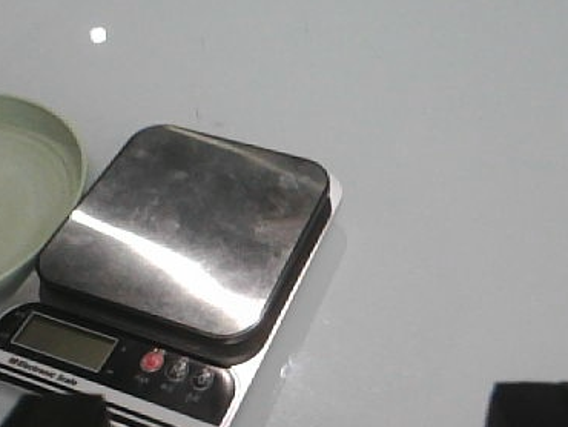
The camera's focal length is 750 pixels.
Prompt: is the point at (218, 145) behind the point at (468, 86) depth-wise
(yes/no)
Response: no

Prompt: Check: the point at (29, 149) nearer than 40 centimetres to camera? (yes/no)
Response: no

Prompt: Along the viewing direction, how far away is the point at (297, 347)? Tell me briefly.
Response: The camera is 42.6 centimetres from the point at (297, 347).

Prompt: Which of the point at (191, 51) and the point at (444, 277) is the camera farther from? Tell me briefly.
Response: The point at (191, 51) sits farther back.

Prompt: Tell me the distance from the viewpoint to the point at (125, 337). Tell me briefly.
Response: Depth: 40.1 centimetres.

